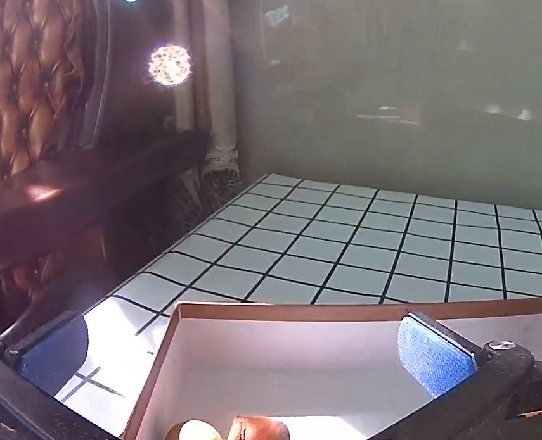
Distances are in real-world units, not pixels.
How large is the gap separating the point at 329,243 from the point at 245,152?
0.876ft

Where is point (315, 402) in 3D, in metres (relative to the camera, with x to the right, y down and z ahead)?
(0.025, 0.099, 0.244)

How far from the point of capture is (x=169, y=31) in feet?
1.82

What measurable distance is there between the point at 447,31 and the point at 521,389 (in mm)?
513

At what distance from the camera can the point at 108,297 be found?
0.35 metres

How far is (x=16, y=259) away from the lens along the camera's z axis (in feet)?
1.07

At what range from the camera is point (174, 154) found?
1.715 ft

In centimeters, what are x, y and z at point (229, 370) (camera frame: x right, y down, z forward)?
(-2.3, 8.6, 26.2)

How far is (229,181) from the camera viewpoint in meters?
0.64

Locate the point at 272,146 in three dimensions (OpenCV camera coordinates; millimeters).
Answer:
(3, -100, 640)

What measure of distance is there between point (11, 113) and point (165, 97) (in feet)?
0.64

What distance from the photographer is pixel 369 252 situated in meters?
0.42

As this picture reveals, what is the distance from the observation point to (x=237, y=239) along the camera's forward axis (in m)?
0.44

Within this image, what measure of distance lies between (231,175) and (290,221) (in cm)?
19.2

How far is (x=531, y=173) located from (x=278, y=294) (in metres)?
0.37

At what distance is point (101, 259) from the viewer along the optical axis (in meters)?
0.48

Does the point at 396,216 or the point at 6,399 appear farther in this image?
the point at 396,216

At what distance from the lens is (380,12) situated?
20.51 inches

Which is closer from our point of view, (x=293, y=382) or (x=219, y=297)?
(x=293, y=382)

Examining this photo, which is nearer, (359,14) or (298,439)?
(298,439)

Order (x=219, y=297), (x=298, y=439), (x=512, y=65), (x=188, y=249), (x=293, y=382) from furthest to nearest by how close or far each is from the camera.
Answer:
(x=512, y=65) > (x=188, y=249) > (x=219, y=297) > (x=293, y=382) > (x=298, y=439)

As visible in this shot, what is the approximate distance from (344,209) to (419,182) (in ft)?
0.44

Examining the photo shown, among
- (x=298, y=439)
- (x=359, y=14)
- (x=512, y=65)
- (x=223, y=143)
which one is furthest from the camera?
(x=223, y=143)
